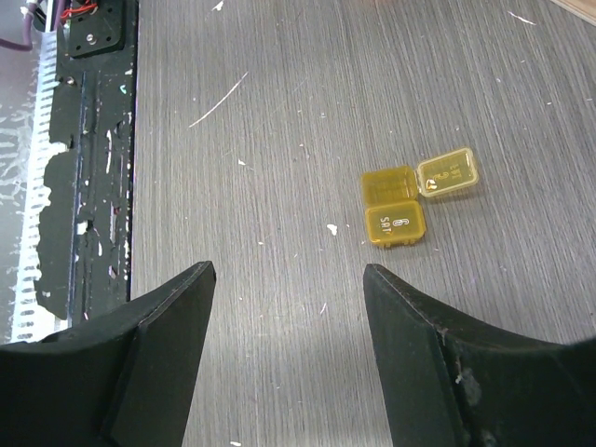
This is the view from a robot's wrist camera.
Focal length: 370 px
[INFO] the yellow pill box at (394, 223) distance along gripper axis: 9 centimetres.
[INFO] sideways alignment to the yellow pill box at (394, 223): 8 centimetres right.
